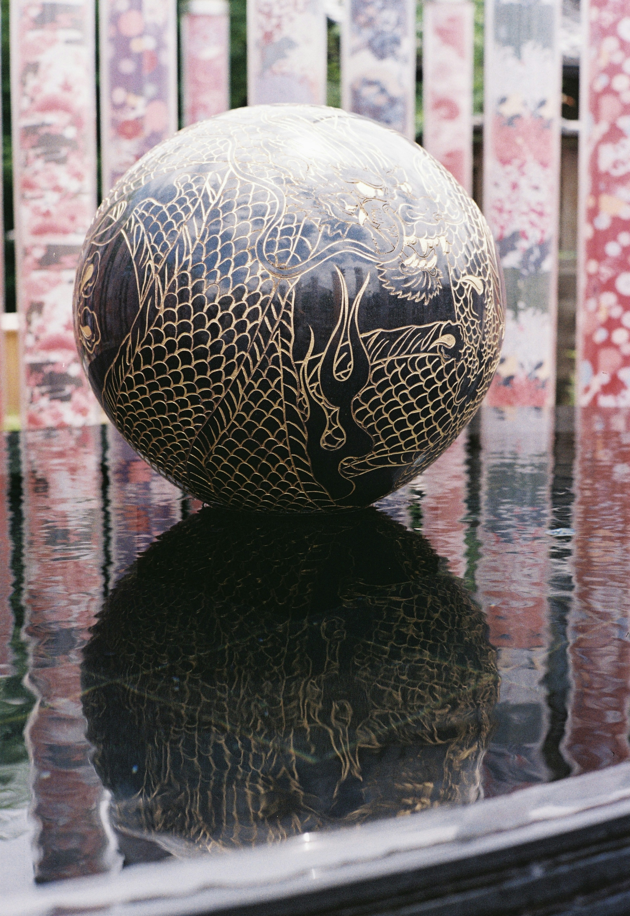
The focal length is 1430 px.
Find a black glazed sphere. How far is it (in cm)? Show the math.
Position in the image: (287, 307)
Endpoints: (74, 296), (500, 325)
Apparent span = sqrt((500 - 74)^2 + (325 - 296)^2) = 427 px
Physical span ≈ 45.0 cm
Distance from the camera = focal length * physical span / apparent span = 1430 * 45.0 / 427 = 150.7 cm
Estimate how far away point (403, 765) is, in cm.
102.6
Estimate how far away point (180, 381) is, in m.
1.503
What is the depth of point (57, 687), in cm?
116.0
